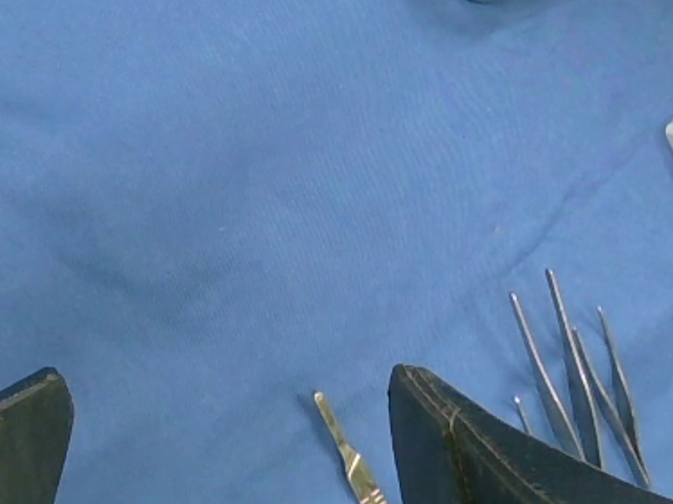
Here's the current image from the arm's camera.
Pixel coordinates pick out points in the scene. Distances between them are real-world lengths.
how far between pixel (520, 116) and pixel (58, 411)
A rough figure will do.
Roughly 23 centimeters.

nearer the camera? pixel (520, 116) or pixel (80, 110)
The nearer one is pixel (80, 110).

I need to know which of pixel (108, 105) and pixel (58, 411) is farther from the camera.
Probably pixel (108, 105).

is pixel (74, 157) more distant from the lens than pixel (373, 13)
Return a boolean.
False

